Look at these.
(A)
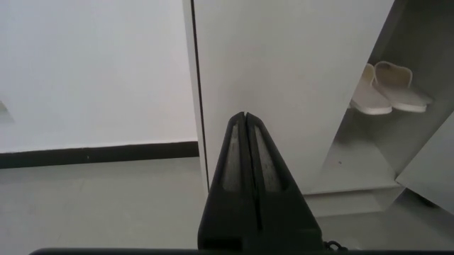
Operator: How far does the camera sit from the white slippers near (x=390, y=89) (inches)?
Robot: The camera is 20.8 inches from the white slippers near (x=390, y=89).
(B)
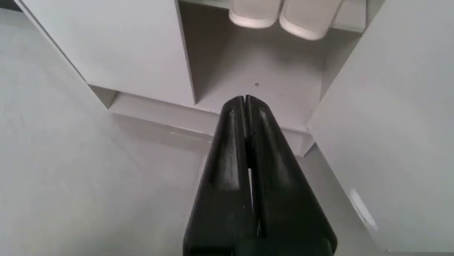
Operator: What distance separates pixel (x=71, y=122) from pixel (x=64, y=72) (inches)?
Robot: Close to 8.3 inches.
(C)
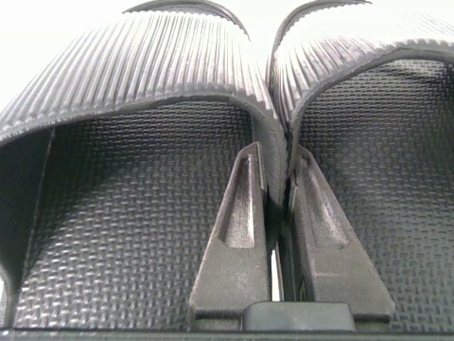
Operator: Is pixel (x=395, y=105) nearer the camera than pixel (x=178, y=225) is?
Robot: No.
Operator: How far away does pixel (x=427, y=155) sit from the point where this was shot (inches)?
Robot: Roughly 5.7 inches.
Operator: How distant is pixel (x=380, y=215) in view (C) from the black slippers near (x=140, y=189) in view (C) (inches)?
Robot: Approximately 4.3 inches.
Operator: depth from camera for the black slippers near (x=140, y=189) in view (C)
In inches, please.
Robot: Looks like 5.7 inches.
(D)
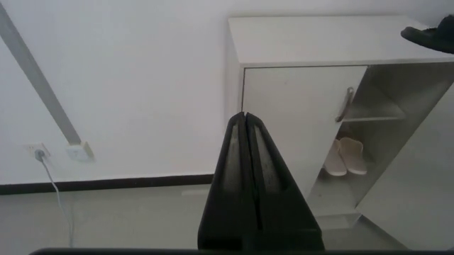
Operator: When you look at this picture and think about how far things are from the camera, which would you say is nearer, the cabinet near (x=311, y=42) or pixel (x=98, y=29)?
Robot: The nearer one is the cabinet near (x=311, y=42).
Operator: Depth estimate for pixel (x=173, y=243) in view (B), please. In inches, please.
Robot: Close to 28.6 inches.
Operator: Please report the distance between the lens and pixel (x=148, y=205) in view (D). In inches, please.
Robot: It's roughly 45.0 inches from the lens.
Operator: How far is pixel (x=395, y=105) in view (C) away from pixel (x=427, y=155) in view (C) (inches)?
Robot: Around 1.2 inches, point to point.
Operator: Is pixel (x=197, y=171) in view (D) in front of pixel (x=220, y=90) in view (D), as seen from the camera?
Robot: No.
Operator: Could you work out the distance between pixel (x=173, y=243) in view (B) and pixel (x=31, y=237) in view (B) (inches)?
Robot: 15.4 inches
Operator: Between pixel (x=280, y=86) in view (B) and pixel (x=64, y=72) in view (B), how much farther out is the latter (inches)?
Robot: Pixel (x=64, y=72) in view (B) sits 8.7 inches further back.
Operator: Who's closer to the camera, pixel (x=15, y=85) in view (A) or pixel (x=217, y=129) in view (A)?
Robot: It looks like pixel (x=217, y=129) in view (A) is nearer.
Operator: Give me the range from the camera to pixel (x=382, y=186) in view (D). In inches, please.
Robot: The depth is 32.7 inches.
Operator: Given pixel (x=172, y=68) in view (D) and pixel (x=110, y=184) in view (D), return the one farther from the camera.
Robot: The farther one is pixel (x=110, y=184) in view (D).
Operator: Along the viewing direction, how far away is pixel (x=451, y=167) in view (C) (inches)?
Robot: I'd say 5.5 inches.
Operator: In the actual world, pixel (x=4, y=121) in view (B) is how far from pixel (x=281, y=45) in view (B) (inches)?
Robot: They're about 35.0 inches apart.
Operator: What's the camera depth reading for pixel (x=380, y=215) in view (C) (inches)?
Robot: It's roughly 5.3 inches from the lens.
